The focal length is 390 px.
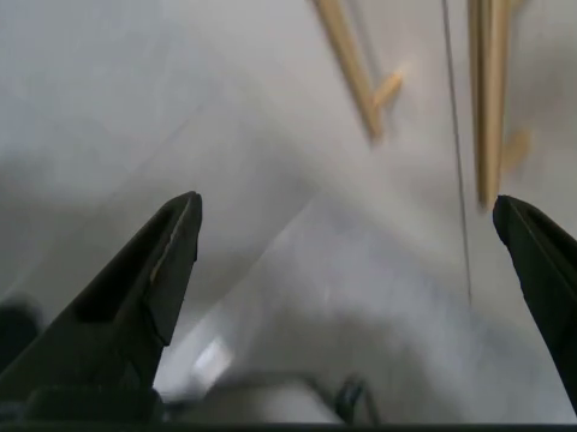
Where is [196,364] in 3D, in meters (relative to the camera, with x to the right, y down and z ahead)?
(-0.209, 0.344, 0.927)

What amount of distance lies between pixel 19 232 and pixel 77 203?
0.257 feet

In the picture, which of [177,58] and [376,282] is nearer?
[177,58]

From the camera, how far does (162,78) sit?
538 millimetres

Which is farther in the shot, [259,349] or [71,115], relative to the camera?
[259,349]

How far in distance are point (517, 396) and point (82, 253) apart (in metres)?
0.71

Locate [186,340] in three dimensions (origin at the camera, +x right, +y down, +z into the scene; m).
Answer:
(-0.229, 0.285, 0.920)

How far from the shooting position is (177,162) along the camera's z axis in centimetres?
62.3

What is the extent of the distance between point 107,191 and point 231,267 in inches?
13.03

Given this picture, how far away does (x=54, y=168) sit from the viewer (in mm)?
528

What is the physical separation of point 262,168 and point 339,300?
0.32 metres

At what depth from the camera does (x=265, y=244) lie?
34.02 inches

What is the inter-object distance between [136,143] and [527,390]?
69.6 centimetres

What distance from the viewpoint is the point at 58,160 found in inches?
20.63

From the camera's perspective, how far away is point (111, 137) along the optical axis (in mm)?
545

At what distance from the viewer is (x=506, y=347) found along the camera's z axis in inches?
24.32

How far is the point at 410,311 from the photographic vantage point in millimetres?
727

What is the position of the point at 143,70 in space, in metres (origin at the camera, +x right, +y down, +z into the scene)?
(-0.183, -0.187, 0.517)

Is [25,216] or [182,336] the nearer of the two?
[25,216]

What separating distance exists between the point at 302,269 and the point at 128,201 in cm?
40.7

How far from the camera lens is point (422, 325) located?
705mm
